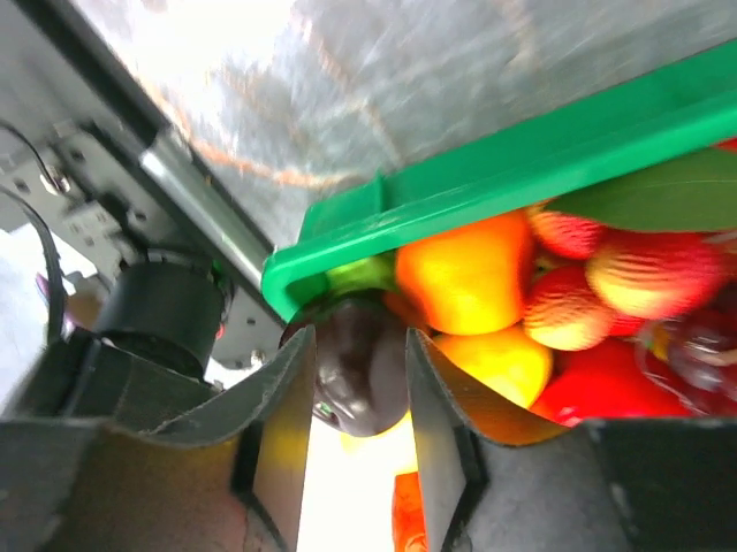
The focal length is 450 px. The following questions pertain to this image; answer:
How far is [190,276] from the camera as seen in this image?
24.6 centimetres

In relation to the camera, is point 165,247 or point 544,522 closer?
point 544,522

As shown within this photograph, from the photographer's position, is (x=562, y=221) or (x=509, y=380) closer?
(x=562, y=221)

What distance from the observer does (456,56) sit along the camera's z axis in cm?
18.9

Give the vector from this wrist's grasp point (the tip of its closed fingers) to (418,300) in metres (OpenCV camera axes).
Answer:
(0.025, -0.010, 0.053)

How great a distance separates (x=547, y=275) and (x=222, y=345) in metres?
0.23

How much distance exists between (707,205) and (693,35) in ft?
0.32

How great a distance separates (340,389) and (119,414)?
0.273ft

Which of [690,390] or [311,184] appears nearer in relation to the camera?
[690,390]

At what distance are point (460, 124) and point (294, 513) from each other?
0.18 m

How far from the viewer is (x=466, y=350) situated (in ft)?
0.71

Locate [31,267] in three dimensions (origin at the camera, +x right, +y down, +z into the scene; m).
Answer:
(-0.209, -0.006, 0.278)

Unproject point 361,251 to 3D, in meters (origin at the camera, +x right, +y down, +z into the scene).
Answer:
(-0.002, -0.010, 0.182)

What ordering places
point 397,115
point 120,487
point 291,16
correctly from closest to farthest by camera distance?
point 120,487, point 291,16, point 397,115

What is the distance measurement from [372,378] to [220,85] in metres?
0.14

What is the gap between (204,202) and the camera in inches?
9.81

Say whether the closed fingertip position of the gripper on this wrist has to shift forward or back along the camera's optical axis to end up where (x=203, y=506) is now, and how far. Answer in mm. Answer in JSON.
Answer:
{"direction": "back", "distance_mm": 94}

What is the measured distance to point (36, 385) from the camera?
0.16 metres

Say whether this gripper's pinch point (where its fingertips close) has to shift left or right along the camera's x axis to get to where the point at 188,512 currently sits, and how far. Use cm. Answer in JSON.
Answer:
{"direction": "left", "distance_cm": 1.8}

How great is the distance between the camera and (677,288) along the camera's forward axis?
6.02 inches

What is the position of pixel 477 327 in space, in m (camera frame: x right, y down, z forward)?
(0.049, 0.022, 0.199)

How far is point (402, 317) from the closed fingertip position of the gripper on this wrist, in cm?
3.9

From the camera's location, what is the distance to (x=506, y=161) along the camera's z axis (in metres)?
0.19

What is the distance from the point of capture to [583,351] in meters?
0.22

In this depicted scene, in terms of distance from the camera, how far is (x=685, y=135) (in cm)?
14.5

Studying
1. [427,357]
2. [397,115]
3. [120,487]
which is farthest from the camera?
[397,115]
